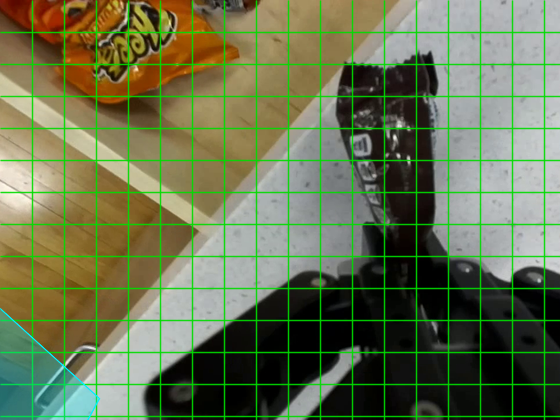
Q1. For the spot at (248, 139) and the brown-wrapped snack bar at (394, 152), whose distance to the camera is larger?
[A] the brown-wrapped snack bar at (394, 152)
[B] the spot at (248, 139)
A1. [B] the spot at (248, 139)

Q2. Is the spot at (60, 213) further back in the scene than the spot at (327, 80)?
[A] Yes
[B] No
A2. [A] Yes

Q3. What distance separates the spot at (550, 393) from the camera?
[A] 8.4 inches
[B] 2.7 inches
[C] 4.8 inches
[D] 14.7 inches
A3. [B] 2.7 inches

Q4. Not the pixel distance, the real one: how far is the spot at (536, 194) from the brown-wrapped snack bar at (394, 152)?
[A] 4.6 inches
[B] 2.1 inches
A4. [A] 4.6 inches

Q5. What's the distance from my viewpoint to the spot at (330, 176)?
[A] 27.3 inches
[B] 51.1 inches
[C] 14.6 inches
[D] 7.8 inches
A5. [D] 7.8 inches

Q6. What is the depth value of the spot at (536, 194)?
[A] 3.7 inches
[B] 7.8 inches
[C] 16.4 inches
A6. [B] 7.8 inches

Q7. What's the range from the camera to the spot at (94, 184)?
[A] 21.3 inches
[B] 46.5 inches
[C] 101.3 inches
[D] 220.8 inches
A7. [B] 46.5 inches

